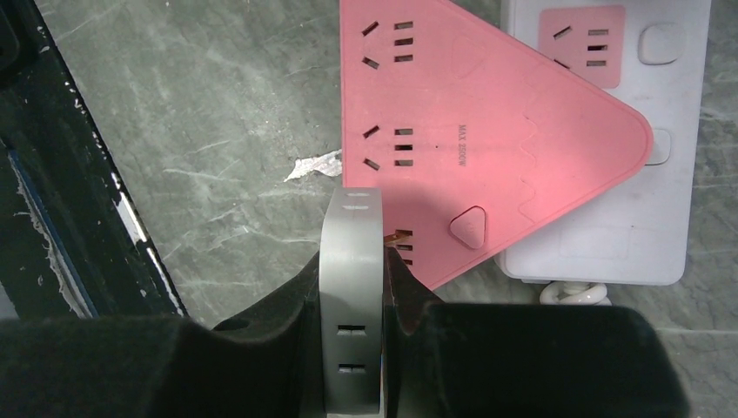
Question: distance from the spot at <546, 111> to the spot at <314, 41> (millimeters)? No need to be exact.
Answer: 133

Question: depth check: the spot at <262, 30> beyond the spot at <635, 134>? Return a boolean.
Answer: true

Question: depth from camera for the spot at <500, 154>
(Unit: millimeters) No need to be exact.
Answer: 143

